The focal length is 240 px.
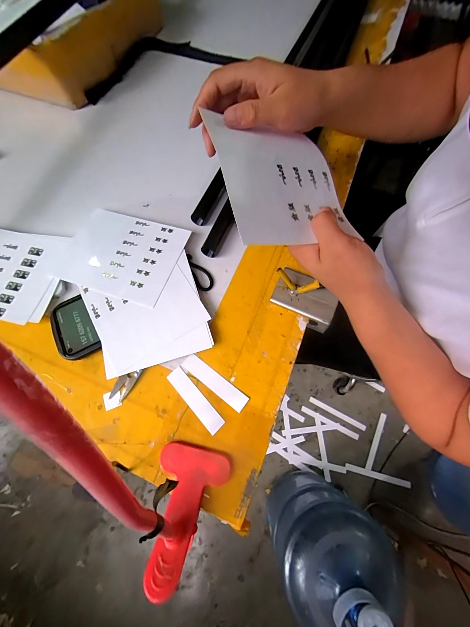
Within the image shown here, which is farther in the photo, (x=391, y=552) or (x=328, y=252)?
(x=391, y=552)

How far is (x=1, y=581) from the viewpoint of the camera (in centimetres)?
74.0

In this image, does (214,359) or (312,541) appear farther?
(312,541)

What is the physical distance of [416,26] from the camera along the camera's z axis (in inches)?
34.74

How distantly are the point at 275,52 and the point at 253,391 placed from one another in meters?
1.072

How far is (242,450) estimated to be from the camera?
25.9 centimetres

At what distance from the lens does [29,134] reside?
45.2cm

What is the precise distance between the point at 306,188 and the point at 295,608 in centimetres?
77.8

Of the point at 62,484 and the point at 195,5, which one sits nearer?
the point at 195,5

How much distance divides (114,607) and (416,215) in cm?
122.9

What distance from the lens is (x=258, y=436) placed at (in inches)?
10.37

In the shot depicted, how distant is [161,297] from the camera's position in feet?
1.028

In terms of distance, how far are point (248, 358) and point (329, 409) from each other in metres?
0.805

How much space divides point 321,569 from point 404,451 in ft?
1.960

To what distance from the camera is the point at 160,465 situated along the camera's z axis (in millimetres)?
254

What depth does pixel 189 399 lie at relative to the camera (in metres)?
0.280

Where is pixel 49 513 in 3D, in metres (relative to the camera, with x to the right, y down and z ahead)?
(-0.630, 0.677, 0.818)

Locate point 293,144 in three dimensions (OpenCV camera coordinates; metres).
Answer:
(0.062, -0.180, 0.258)

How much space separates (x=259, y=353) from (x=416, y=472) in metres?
0.990

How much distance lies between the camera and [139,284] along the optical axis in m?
0.319

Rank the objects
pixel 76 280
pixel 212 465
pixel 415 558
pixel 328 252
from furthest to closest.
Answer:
pixel 415 558 > pixel 76 280 > pixel 212 465 > pixel 328 252

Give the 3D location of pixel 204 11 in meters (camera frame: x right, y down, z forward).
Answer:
(-0.076, -0.739, 0.592)

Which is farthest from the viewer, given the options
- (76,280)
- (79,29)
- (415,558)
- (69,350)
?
(415,558)
